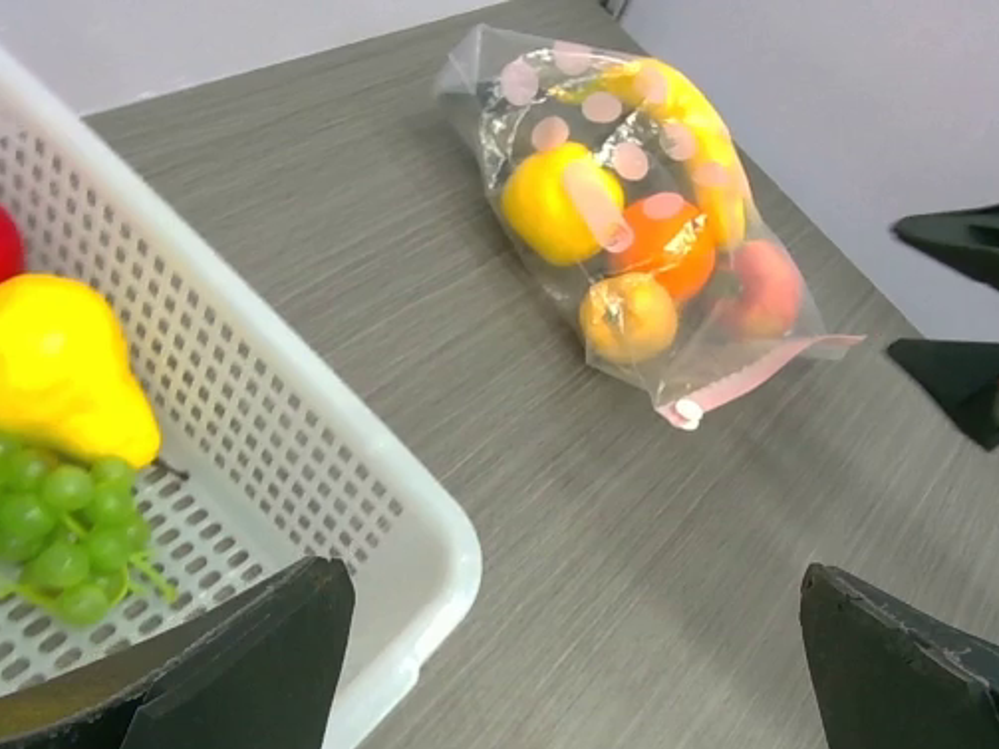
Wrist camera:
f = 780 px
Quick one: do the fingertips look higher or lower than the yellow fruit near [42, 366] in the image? The fingertips are lower in the image.
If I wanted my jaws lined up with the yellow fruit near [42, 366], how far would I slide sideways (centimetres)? 21.3 cm left or so.
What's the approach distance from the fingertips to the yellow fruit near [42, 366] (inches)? Something like 6.0 in.
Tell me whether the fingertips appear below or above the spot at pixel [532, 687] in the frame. The fingertips appear above the spot at pixel [532, 687] in the frame.
